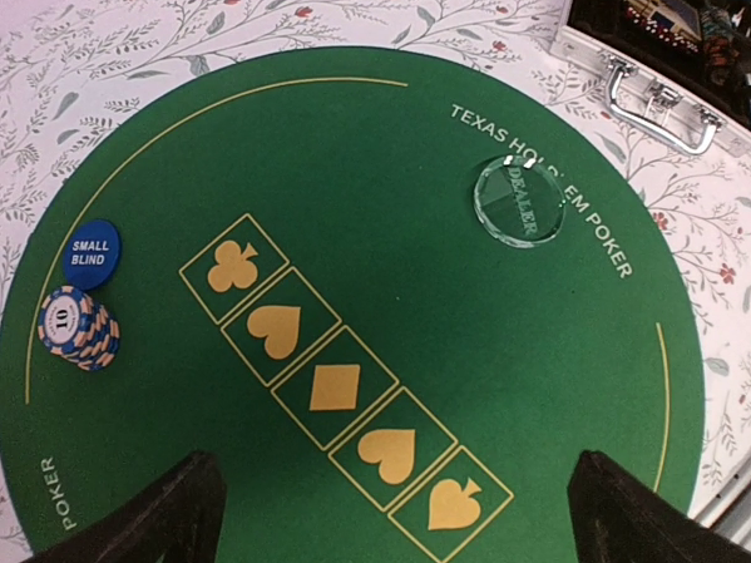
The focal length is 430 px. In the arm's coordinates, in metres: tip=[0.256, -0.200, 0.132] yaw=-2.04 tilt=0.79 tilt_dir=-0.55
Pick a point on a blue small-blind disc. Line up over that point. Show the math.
Blue small-blind disc: pixel (93, 247)
Spot straight below the gripper: (379, 442)
Error right in the picture ≈ -0.187 m
Error up in the picture ≈ 0.105 m
Picture right, in the arm's axes = (cos(yaw), sin(yaw)) = (cos(-2.04), sin(-2.04)) = (-0.452, -0.892)
Picture up, in the arm's axes = (-sin(yaw), cos(yaw)) = (0.892, -0.452)
Move = error right · picture right + error up · picture up = -0.187 · (-0.452, -0.892) + 0.105 · (0.892, -0.452) = (0.178, 0.119) m
Target = tip + move = (0.256, -0.200) + (0.178, 0.119) = (0.434, -0.081) m
Length of the move = √(0.178² + 0.119²) = 0.214 m
Lined up already (within 0.02 m)? 0.214 ≥ 0.02, so no
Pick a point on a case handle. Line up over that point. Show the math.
Case handle: pixel (619, 68)
Spot straight below the gripper: (379, 442)
Error right in the picture ≈ 0.184 m
Error up in the picture ≈ 0.256 m
Picture right, in the arm's axes = (cos(yaw), sin(yaw)) = (cos(-2.04), sin(-2.04)) = (-0.452, -0.892)
Picture up, in the arm's axes = (-sin(yaw), cos(yaw)) = (0.892, -0.452)
Move = error right · picture right + error up · picture up = 0.184 · (-0.452, -0.892) + 0.256 · (0.892, -0.452) = (0.145, -0.280) m
Target = tip + move = (0.256, -0.200) + (0.145, -0.280) = (0.401, -0.480) m
Length of the move = √(0.145² + (-0.280)²) = 0.315 m
Lined up already (within 0.02 m)? 0.315 ≥ 0.02, so no
